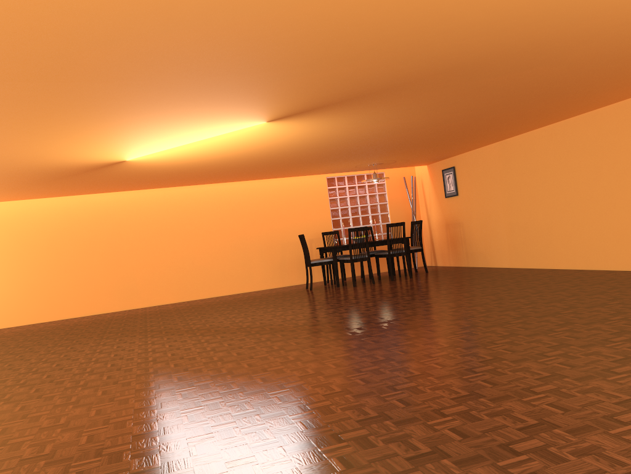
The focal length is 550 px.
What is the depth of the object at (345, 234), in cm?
797.0
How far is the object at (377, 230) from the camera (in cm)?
821.3
